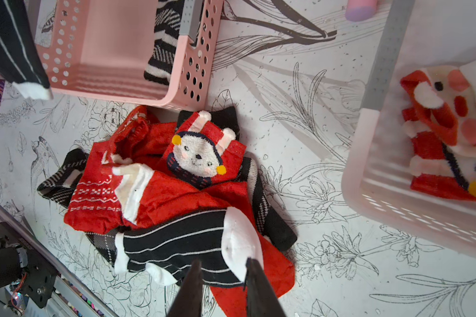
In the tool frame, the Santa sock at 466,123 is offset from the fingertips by 0.188 meters right, 0.032 meters up and 0.097 meters forward.
